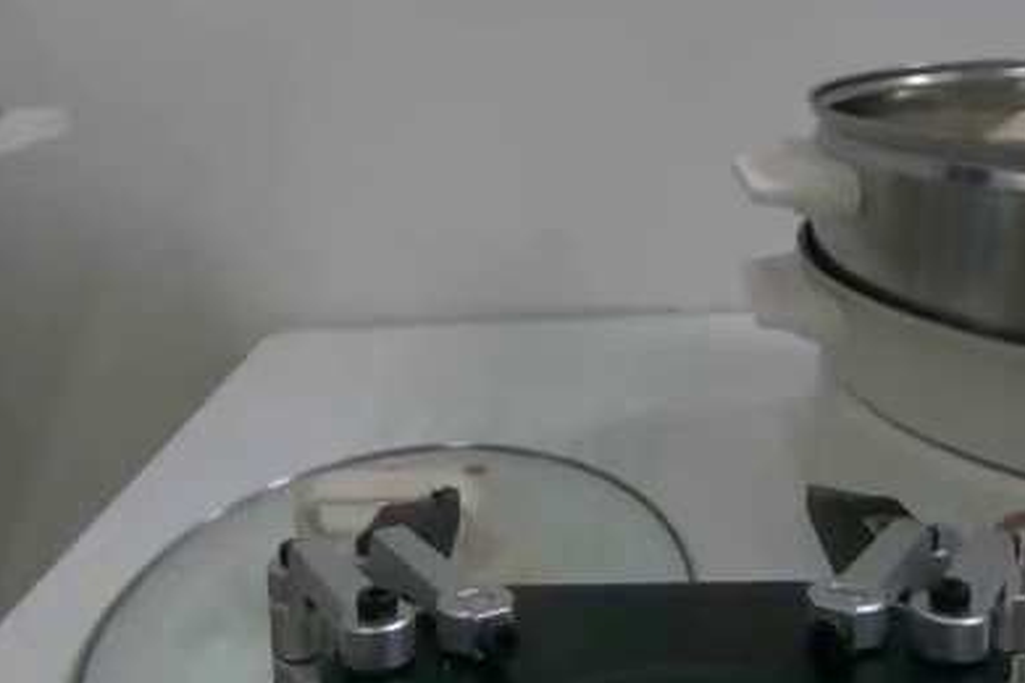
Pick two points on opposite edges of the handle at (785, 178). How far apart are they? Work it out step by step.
Actual size ~ 5.1 cm
Edges: (737, 178), (855, 178)
Apparent size = 855 - 737 = 118 px
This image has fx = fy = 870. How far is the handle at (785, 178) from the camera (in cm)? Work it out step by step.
Distance from the camera = focal length * actual size / apparent size = 870 * 5.1 / 118 = 37.6 cm
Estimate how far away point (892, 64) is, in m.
0.67
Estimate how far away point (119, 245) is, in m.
0.73
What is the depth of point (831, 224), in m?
0.39
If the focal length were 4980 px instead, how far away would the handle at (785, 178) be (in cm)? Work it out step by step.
Distance from the camera = focal length * actual size / apparent size = 4980 * 5.1 / 118 = 215.2 cm
